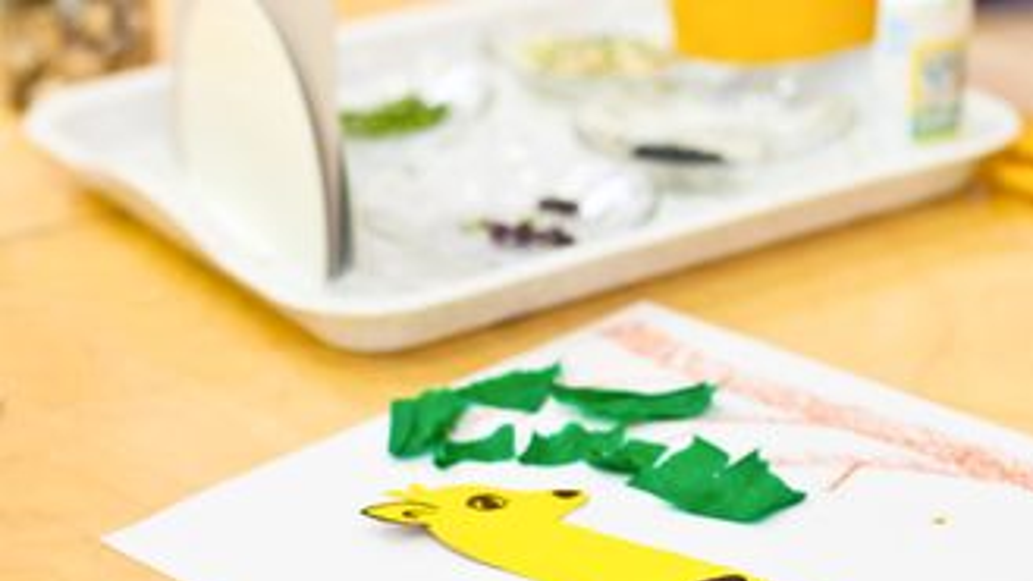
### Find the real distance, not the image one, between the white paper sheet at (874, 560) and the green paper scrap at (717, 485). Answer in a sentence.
A string stretched from the white paper sheet at (874, 560) to the green paper scrap at (717, 485) would measure 5.7cm.

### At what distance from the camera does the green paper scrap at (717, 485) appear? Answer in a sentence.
Seen from the camera, the green paper scrap at (717, 485) lies at a depth of 95.9cm.

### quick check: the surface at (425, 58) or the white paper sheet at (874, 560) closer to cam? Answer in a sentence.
Of the surface at (425, 58) and the white paper sheet at (874, 560), the camera is closer to the white paper sheet at (874, 560).

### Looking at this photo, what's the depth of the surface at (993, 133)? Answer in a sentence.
The surface at (993, 133) appears at a camera distance of 117.6cm.

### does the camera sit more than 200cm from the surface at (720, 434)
no

